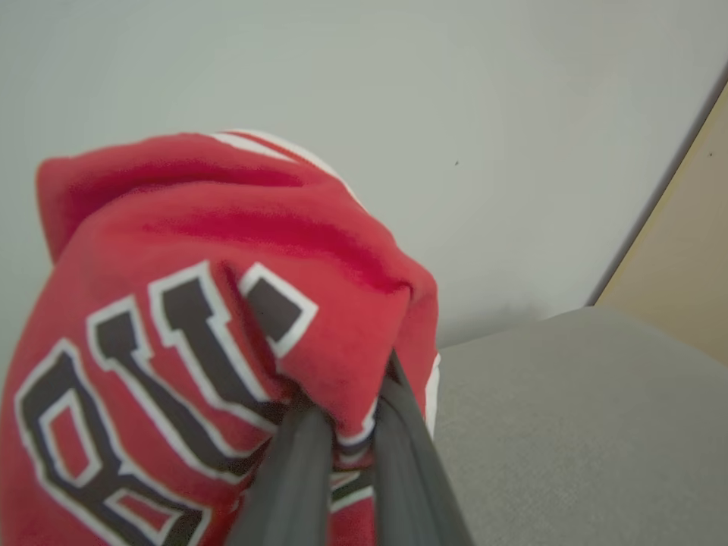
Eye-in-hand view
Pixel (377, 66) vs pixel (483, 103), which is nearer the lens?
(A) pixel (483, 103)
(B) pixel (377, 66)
(B)
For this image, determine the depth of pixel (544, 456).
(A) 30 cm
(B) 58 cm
(A)
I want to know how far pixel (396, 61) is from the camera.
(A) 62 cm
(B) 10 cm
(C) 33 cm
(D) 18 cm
(C)
